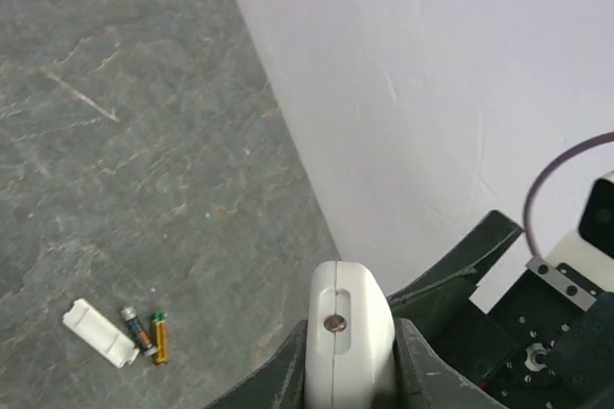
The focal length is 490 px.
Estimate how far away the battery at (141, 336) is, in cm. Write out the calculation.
Physical size ≈ 4.4 cm
Endpoints: (124, 306), (152, 356)
Apparent size = √((152 − 124)² + (356 − 306)²) = 57 px
Distance = focal length × physical size ÷ apparent size = 490 × 4.4 ÷ 57 = 37.8 cm
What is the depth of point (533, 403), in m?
0.257
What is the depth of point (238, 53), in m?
0.677
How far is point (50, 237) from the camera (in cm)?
34.4
